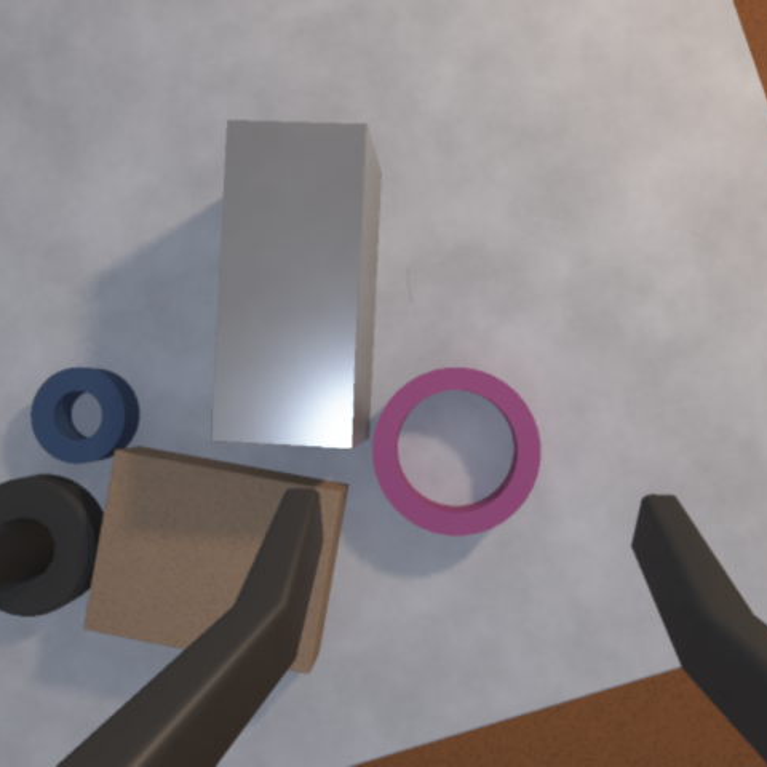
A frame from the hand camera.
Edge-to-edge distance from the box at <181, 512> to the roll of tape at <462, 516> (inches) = 0.9
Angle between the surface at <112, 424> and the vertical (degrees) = 90
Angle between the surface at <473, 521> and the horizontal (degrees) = 0
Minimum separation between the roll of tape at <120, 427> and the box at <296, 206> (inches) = 3.1
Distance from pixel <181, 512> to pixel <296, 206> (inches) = 7.8
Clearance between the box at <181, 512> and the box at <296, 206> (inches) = 0.9
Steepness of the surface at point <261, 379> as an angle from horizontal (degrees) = 0
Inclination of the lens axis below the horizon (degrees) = 84
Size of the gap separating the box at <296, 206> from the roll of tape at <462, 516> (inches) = 0.2
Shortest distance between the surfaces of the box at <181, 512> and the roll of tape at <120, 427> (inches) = 0.3
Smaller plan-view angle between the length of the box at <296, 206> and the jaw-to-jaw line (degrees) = 88
